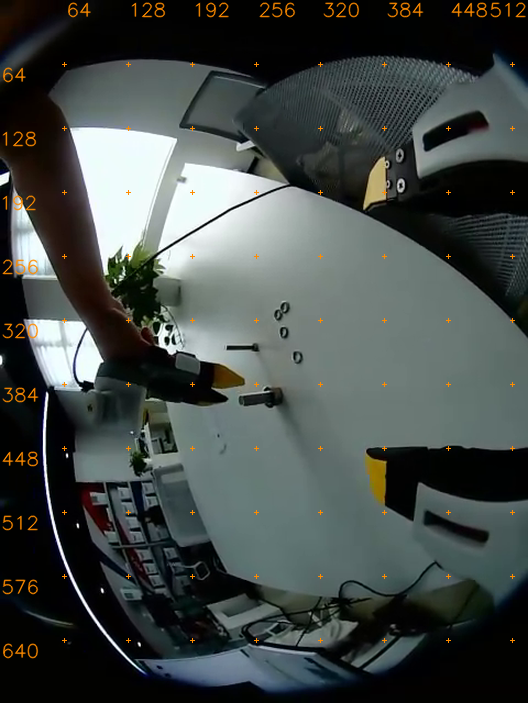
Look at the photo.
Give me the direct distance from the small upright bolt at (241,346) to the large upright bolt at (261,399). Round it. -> 11 cm
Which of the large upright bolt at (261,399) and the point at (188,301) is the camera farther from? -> the point at (188,301)
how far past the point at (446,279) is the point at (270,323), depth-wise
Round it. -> 23 cm
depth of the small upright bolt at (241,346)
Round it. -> 42 cm
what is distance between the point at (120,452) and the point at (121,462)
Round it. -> 28 cm
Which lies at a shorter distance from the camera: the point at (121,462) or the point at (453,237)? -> the point at (453,237)
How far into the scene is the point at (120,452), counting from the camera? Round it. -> 390 cm
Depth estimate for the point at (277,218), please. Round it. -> 39 cm
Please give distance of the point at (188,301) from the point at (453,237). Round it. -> 84 cm
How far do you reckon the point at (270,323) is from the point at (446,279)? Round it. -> 29 cm
